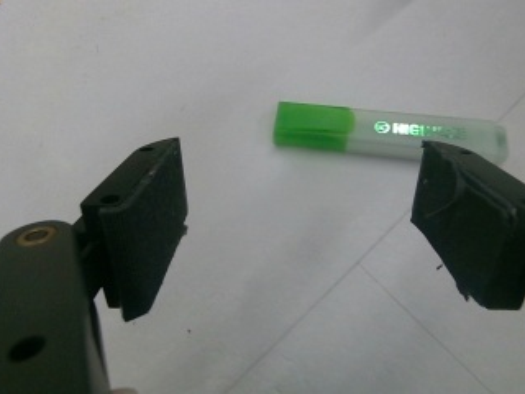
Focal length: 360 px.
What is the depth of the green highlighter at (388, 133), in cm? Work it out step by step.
Real size ≈ 12.1 cm
Opposite edges: (276, 123), (505, 145)
Size in pixels = √((505 − 276)² + (145 − 123)²) = 230 px
Distance = focal length × real size / size in pixels = 360 × 12.1 / 230 = 18.9 cm
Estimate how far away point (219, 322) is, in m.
0.162
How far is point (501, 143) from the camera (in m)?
0.187
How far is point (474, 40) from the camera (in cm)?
21.6
